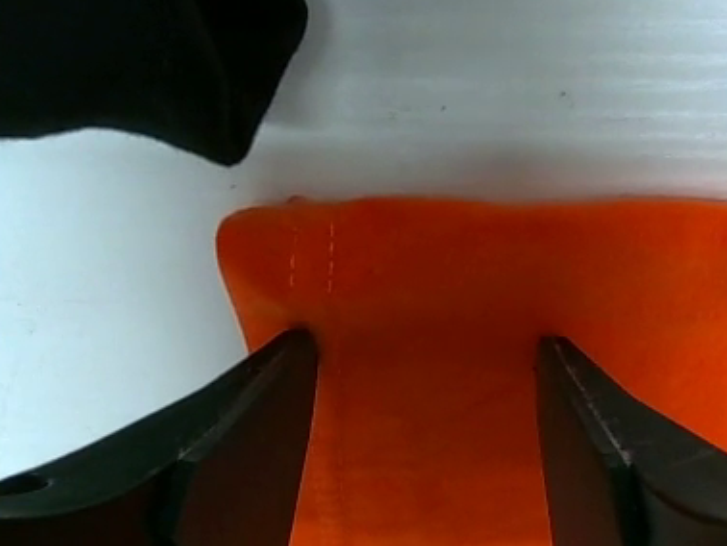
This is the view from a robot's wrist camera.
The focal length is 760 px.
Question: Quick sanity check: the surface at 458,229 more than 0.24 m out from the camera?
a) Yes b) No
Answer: b

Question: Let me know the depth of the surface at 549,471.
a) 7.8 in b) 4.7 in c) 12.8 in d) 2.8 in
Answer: b

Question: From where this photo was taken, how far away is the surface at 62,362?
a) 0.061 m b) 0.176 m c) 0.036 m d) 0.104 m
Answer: b

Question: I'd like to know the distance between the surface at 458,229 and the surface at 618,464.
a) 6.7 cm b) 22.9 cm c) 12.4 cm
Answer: a

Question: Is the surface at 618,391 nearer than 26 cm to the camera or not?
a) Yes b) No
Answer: a

